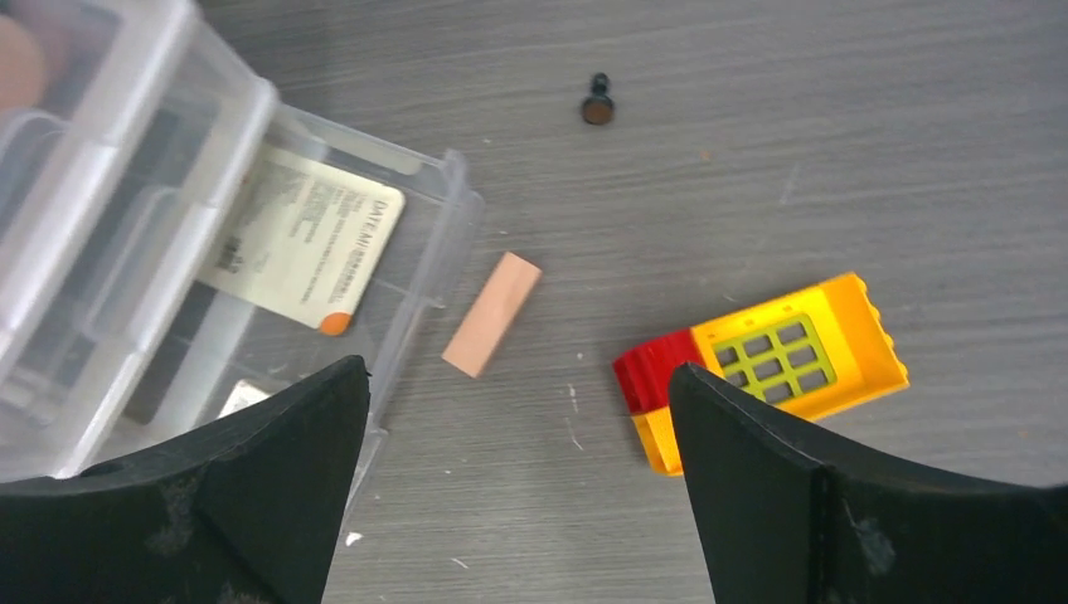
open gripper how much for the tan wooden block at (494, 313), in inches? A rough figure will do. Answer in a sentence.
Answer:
The physical width of the tan wooden block at (494, 313) comes out to 1 in.
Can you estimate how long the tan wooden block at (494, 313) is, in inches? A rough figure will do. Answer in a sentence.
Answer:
The length of the tan wooden block at (494, 313) is about 3 in.
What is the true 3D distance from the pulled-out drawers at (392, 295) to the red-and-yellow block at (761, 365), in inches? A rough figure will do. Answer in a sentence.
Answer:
The 3D distance between the pulled-out drawers at (392, 295) and the red-and-yellow block at (761, 365) comes to 9 in.
